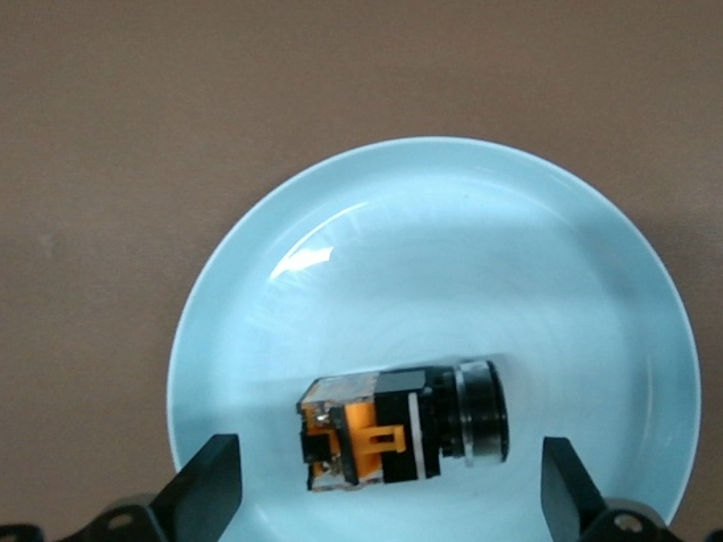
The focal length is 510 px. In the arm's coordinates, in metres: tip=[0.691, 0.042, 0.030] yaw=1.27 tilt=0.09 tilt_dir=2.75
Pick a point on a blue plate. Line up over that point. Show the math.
Blue plate: at (411, 251)
Where the gripper would land: (391, 464)
Gap right in the image ≈ 0.008 m
Gap up in the image ≈ 0.069 m
Image right, in the arm's axes = (cos(yaw), sin(yaw)) = (cos(1.27), sin(1.27)) = (0.296, 0.955)
Image up, in the arm's axes = (-sin(yaw), cos(yaw)) = (-0.955, 0.296)
Move = gap right · image right + gap up · image up = 0.008 · (0.296, 0.955) + 0.069 · (-0.955, 0.296) = (-0.064, 0.028) m
Goal = tip + move = (0.691, 0.042) + (-0.064, 0.028) = (0.627, 0.070) m
Distance to move = √((-0.064)² + 0.028²) = 0.070 m
Lined up before moving (within 0.02 m)? 0.070 ≥ 0.02, so no
